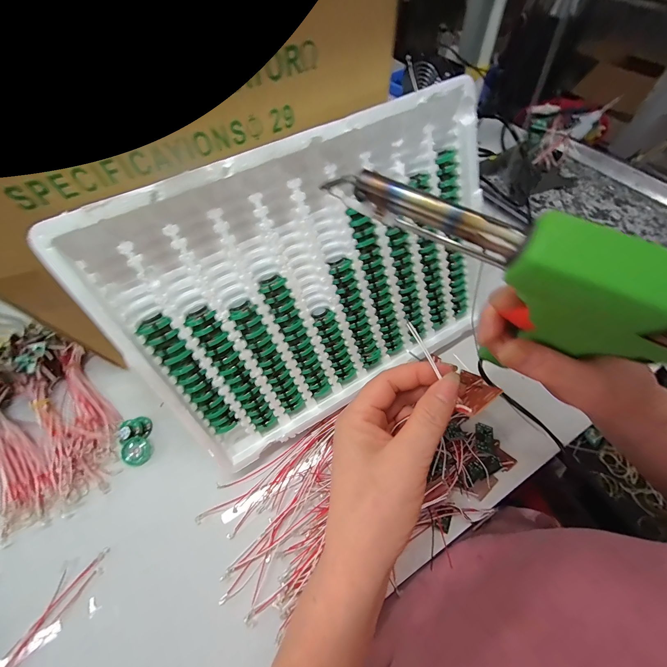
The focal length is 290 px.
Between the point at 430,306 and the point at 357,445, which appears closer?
the point at 357,445

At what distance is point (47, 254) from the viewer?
0.175 meters

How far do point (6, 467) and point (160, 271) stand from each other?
11.28 inches

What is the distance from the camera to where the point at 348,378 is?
32.3cm

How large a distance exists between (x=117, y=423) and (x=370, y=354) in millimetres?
296

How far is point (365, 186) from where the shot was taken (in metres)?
0.139

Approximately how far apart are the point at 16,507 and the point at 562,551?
47.9 cm

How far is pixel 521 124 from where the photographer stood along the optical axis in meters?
0.629

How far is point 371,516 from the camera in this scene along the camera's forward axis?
0.511 ft

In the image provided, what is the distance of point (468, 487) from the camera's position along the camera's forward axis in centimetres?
28.2

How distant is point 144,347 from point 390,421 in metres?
0.200

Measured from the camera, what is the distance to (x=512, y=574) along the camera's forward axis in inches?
8.04

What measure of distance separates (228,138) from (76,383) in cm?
34.1

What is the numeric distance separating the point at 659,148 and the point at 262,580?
1023 millimetres

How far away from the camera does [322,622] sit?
0.494 ft

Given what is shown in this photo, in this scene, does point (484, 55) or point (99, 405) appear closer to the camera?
point (99, 405)

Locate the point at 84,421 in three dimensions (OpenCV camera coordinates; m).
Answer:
(-0.282, 0.099, 0.326)

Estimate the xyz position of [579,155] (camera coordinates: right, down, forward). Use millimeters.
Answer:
(464, -335, 542)

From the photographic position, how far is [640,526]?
1.522 feet

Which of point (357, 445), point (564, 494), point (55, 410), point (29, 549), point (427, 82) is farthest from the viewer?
point (427, 82)

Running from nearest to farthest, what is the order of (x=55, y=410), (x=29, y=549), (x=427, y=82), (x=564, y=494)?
(x=29, y=549)
(x=55, y=410)
(x=564, y=494)
(x=427, y=82)

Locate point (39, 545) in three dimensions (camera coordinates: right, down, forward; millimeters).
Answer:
(-285, 205, 279)

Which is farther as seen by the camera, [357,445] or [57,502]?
[57,502]
